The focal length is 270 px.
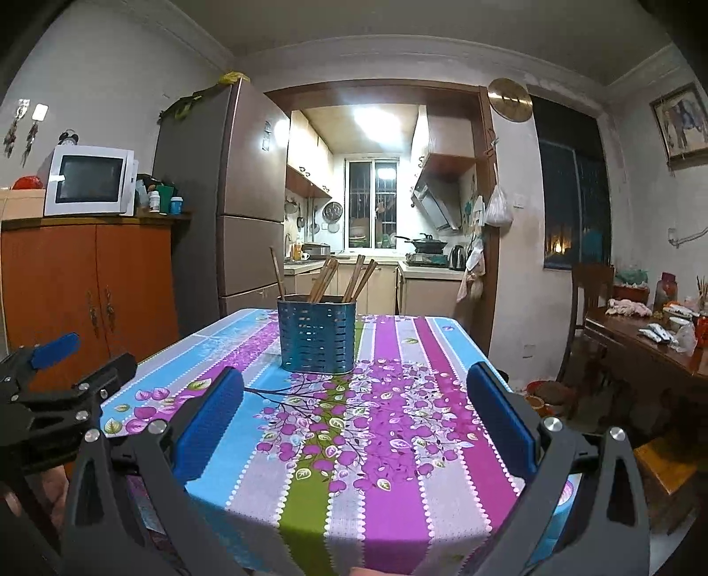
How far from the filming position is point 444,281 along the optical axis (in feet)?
6.039

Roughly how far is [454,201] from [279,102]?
1745 millimetres

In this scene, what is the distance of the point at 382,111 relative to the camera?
7.383ft

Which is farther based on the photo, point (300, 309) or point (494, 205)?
point (494, 205)

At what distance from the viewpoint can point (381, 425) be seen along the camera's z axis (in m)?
0.351

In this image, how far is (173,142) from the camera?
40.82 inches

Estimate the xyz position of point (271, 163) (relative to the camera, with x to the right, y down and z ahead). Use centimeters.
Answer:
(-45.8, -70.2, 130.4)

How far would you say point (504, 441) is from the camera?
0.073 m

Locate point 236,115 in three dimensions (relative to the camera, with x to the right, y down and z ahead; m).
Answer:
(-0.537, -0.800, 0.942)

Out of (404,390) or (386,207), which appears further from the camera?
(386,207)

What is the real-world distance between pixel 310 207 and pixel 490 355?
3085 mm

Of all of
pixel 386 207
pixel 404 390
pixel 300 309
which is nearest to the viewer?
pixel 404 390

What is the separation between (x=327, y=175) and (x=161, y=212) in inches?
109.97

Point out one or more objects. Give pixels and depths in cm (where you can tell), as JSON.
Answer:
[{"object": "chopsticks", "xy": [327, 277], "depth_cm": 54.1}, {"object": "cluttered wooden table", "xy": [625, 325]}]

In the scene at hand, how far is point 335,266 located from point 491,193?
4.529ft

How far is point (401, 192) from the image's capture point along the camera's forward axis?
368.4cm

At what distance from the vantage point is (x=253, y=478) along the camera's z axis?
0.237 metres

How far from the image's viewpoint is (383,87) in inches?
56.27
